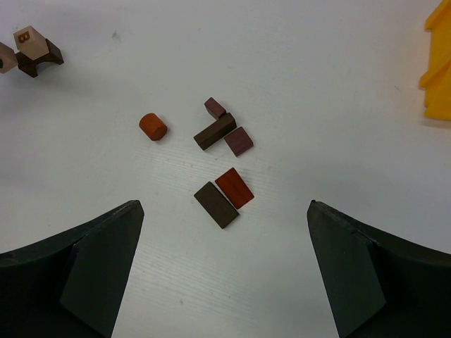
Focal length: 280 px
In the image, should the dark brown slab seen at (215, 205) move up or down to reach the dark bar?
Up
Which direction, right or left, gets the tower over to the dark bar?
Right
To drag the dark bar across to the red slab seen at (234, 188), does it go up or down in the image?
Down
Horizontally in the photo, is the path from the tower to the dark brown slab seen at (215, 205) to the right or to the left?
Right
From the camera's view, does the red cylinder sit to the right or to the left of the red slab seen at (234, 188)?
Left
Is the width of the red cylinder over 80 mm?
No
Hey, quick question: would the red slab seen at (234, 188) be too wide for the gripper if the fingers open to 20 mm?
Yes
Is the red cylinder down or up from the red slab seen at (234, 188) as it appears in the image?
Up
